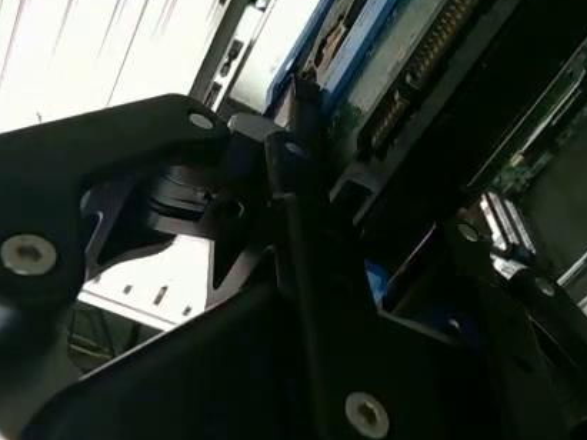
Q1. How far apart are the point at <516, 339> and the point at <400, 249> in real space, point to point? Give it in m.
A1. 0.041 m

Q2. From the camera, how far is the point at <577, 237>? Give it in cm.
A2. 47.3 cm

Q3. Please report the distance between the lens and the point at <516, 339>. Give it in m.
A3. 0.091 m

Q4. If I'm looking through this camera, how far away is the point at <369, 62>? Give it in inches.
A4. 5.5 in

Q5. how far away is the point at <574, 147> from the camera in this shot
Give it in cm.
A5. 54.0 cm

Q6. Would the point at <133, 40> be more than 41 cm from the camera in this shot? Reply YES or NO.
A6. YES

